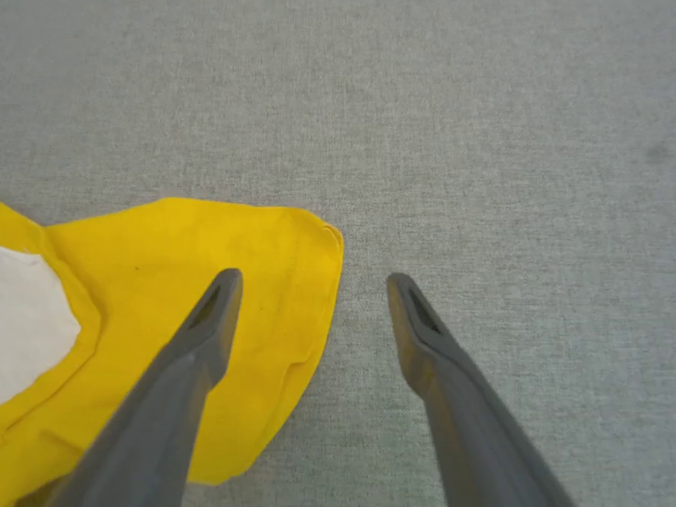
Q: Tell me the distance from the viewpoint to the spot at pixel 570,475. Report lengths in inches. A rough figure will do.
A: 5 inches
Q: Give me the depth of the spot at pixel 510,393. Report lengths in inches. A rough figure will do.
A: 5 inches
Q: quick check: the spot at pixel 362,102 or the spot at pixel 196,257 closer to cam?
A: the spot at pixel 196,257
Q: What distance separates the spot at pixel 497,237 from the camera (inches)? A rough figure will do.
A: 6 inches
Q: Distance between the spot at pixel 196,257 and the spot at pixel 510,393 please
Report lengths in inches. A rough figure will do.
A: 5 inches
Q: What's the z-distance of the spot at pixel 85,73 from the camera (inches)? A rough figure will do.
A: 7 inches
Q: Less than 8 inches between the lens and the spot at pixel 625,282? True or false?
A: true
